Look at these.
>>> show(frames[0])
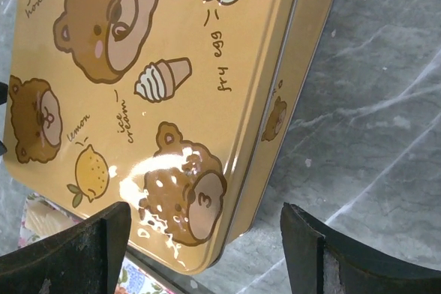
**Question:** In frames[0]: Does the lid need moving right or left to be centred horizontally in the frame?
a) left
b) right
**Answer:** b) right

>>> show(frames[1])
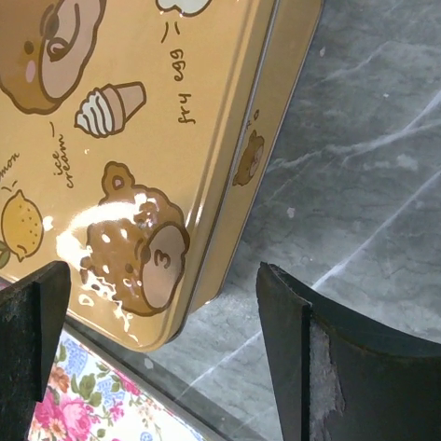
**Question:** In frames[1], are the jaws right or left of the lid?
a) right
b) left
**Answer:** a) right

